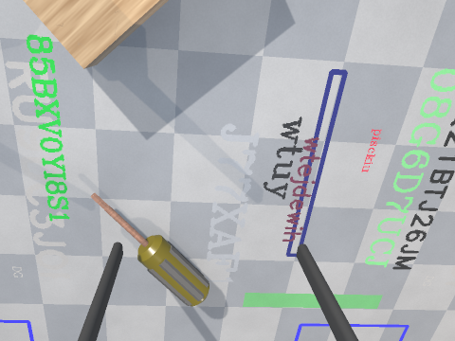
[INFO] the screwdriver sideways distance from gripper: 0.9 inches to the left
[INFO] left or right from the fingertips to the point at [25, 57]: Left
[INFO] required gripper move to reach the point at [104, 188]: 2.2 inches to the left, then 0.9 inches up, then 0.9 inches forward
